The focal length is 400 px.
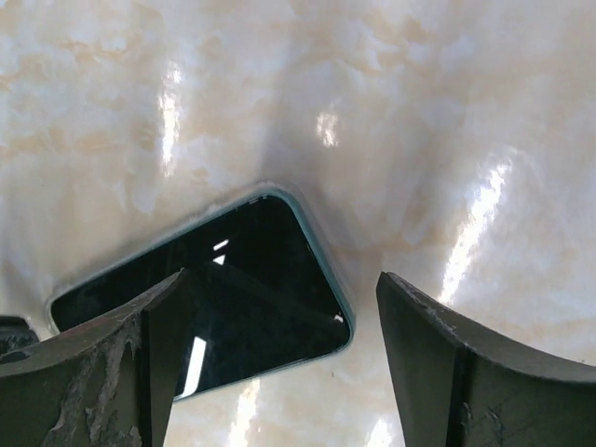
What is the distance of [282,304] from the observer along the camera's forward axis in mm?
170

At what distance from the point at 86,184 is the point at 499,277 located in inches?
7.37

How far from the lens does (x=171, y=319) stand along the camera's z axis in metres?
0.124

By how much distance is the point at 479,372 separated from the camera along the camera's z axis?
72 millimetres

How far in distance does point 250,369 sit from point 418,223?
99mm

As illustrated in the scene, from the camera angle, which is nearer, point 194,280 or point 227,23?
point 227,23

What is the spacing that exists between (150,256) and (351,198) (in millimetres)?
93

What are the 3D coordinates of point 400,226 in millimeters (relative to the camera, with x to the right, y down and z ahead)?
(42, 1, 164)

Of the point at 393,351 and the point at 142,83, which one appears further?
the point at 142,83

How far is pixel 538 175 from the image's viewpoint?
14.8 centimetres

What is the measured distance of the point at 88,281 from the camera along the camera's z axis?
0.637 feet

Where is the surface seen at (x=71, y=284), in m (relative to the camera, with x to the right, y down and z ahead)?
(-0.118, 0.032, 0.206)

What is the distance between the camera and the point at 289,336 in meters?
0.174

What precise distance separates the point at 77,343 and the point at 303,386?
0.437ft

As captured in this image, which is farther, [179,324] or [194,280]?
[194,280]

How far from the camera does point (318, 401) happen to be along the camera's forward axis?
0.194 metres

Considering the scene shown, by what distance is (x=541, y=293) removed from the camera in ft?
0.522

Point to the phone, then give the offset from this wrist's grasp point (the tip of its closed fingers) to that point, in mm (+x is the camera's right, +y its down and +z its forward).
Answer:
(273, 250), offset (-5, -10, 16)
